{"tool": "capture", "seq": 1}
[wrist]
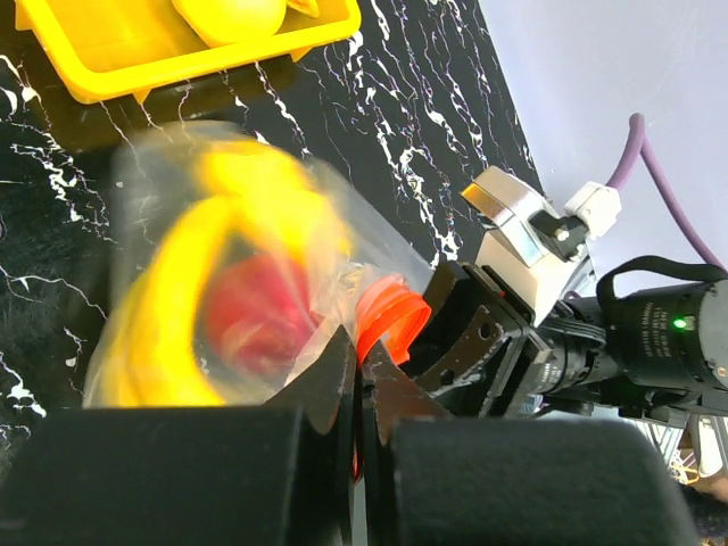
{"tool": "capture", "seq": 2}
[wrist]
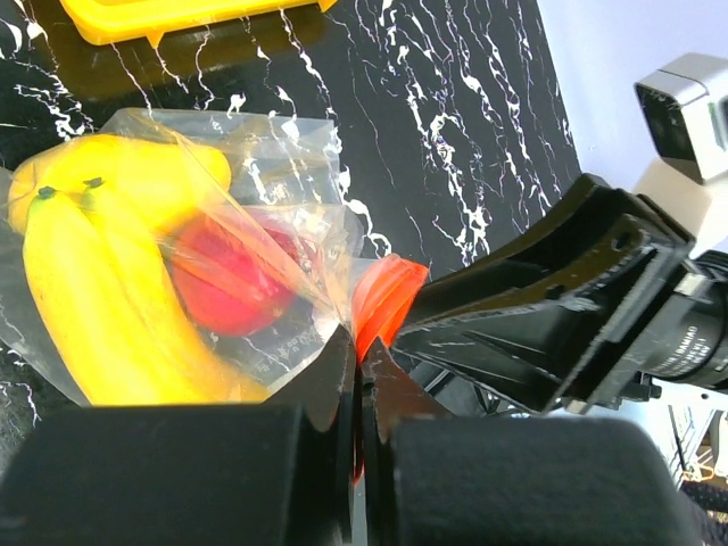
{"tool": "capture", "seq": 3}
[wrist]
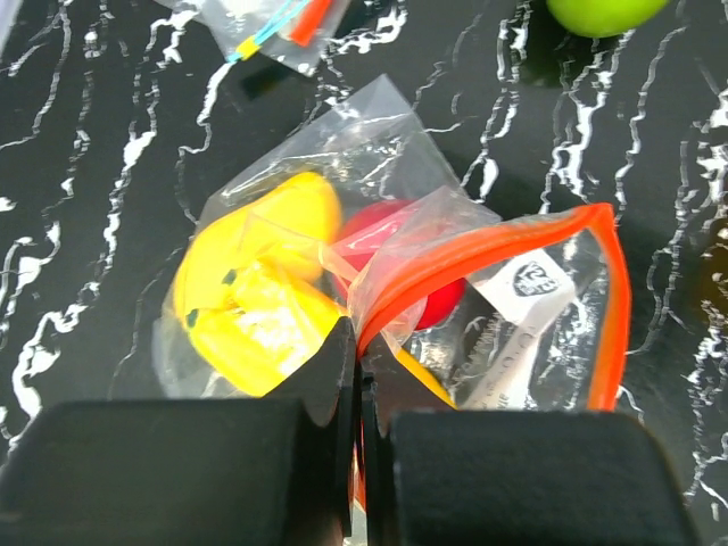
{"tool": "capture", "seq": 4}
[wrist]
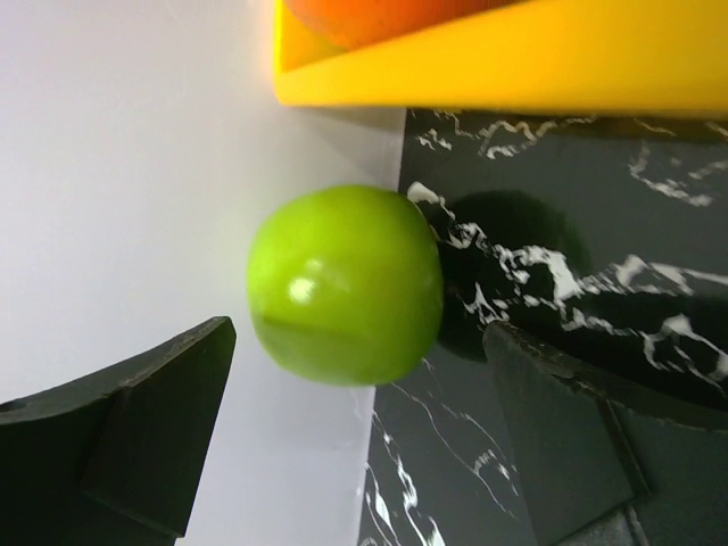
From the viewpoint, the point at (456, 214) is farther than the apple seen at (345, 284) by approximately 3 centimeters.
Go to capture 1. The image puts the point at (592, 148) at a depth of 66 centimeters.
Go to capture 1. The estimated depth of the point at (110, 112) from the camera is 31 centimeters.
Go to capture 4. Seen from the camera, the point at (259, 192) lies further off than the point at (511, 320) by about 5 centimeters.
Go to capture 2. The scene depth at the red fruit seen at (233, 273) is 25 centimeters.
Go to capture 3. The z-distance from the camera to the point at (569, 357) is 30 centimeters.
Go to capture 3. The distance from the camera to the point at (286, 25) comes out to 30 centimeters.
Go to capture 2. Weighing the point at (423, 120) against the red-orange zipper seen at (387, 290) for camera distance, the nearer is the red-orange zipper seen at (387, 290).
